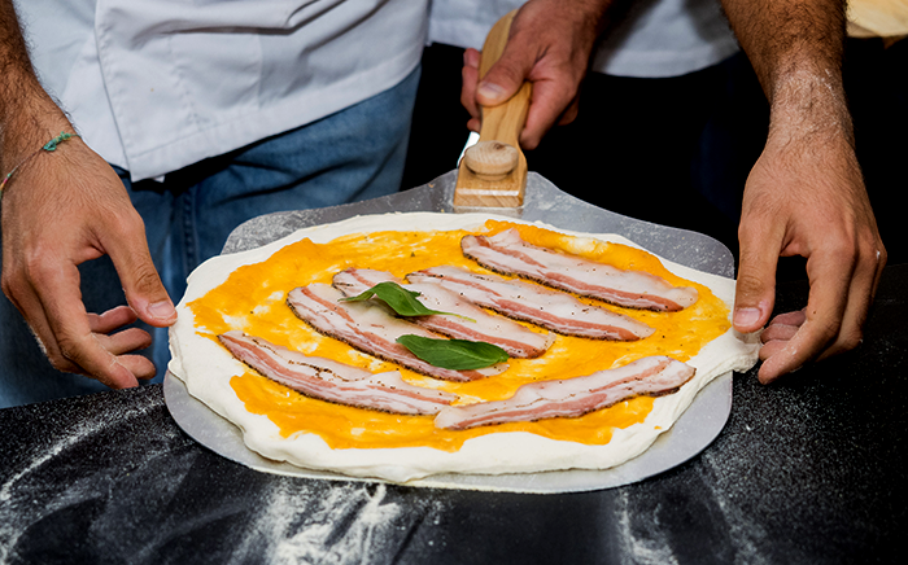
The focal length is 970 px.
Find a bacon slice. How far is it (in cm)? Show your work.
Pixel: (572, 395)
Edges: (435, 424), (694, 369)
Apparent size = sqrt((694 - 435)^2 + (424 - 369)^2) = 265 px
Real size ≈ 13.8 cm
Distance from the camera = focal length * real size / apparent size = 970 * 13.8 / 265 = 50.5 cm
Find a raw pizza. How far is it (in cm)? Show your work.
Pixel: (423, 404)
Edges: (174, 347), (755, 347)
Apparent size = 755 - 174 = 581 px
Real size ≈ 32.4 cm
Distance from the camera = focal length * real size / apparent size = 970 * 32.4 / 581 = 54.1 cm
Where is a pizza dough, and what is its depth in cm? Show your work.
Pixel: (423, 461)
Edges: (174, 358), (745, 368)
Apparent size = sqrt((745 - 174)^2 + (368 - 358)^2) = 571 px
Real size ≈ 28.7 cm
Distance from the camera = focal length * real size / apparent size = 970 * 28.7 / 571 = 48.8 cm
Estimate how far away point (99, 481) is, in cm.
47.1
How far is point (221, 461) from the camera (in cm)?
48.5
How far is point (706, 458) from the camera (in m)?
0.484
